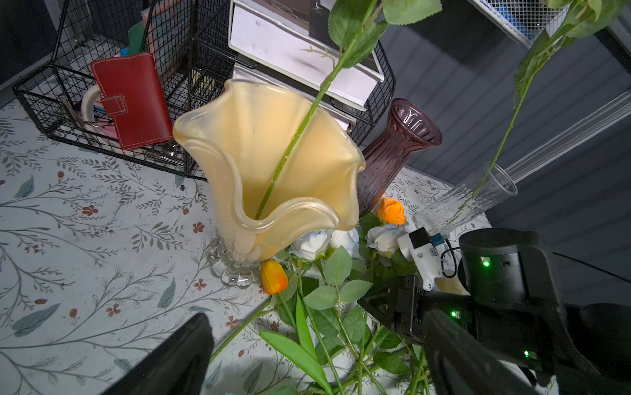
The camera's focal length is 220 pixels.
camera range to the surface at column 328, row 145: 21.7cm
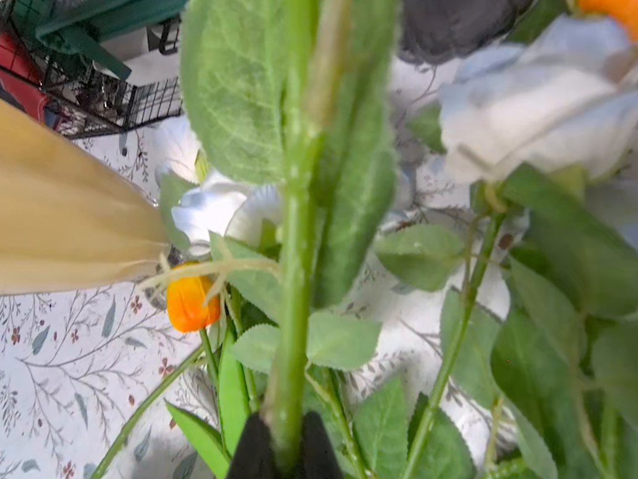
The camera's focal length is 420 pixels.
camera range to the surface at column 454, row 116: 14.4cm
